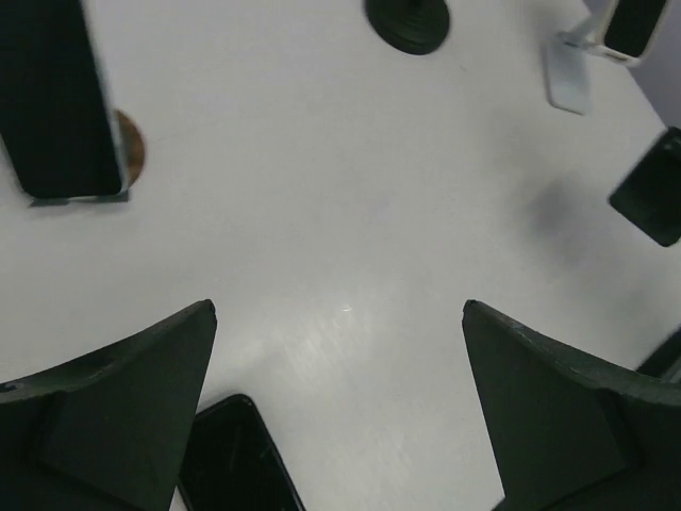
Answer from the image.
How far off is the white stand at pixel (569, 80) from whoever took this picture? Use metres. 0.568m
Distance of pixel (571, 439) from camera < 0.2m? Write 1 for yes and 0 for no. 1
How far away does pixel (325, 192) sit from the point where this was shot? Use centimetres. 41.4cm
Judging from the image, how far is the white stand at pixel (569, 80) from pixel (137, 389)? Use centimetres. 65.7cm
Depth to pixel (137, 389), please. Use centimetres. 9.3cm
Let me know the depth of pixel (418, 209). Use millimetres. 443mm
